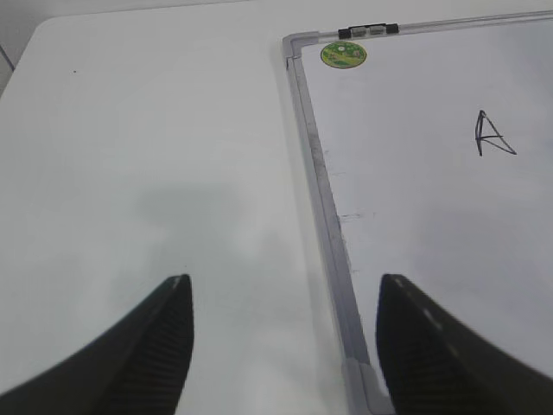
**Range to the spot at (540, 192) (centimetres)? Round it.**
approximately 38 cm

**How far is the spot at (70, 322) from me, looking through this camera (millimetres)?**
approximately 334 mm

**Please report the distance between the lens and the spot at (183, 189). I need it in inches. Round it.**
approximately 16 in

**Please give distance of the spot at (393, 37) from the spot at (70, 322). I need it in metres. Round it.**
approximately 0.47 m

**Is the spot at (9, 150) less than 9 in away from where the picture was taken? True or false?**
false

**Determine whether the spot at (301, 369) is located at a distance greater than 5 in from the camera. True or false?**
true

